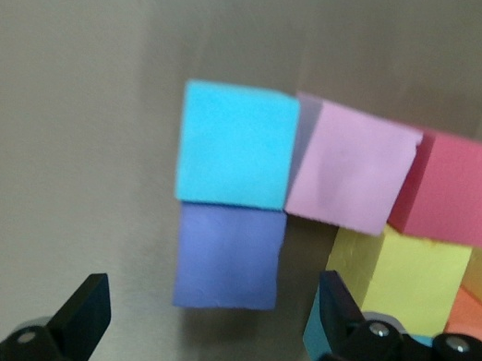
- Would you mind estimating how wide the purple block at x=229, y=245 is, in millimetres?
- 53 mm
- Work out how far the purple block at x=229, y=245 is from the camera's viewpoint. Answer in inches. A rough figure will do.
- 7 in
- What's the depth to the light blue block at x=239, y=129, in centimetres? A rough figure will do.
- 18 cm
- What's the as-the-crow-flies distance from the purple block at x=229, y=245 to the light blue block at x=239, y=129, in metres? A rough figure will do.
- 0.06 m
